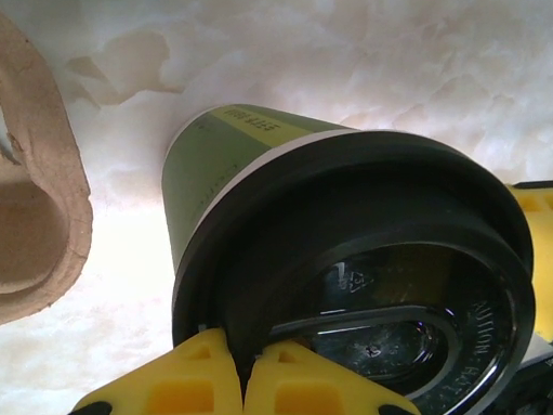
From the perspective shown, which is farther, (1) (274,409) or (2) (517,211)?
(2) (517,211)

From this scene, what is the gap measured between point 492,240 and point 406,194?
0.018 m

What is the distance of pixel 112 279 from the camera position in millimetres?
198

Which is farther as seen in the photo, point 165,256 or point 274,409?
point 165,256

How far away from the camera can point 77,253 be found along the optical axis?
0.447ft

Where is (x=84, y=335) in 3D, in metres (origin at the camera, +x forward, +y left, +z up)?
(0.203, 0.094, -0.063)

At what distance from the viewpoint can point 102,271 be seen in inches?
7.66

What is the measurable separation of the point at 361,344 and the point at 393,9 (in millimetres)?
170

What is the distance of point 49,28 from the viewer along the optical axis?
150 millimetres

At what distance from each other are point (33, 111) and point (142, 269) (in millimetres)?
105

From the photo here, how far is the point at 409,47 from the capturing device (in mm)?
221

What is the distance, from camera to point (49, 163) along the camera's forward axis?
0.401ft

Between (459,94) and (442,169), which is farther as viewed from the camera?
(459,94)

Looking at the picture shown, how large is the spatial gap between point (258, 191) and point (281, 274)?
0.017 meters

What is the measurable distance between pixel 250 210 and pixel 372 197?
0.077ft

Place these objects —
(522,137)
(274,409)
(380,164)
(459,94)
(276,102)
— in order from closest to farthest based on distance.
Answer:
(274,409)
(380,164)
(276,102)
(459,94)
(522,137)

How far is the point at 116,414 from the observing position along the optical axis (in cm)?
6.0

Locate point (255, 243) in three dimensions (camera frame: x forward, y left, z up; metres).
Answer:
(0.084, 0.004, -0.007)

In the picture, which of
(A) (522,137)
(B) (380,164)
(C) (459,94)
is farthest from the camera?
(A) (522,137)

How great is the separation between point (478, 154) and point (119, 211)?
21.5 centimetres

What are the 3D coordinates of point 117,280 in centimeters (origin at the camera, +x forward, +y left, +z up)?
(19.9, 7.6, -3.5)

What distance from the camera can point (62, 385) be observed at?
20.8cm

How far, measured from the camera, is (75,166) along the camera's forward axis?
123mm
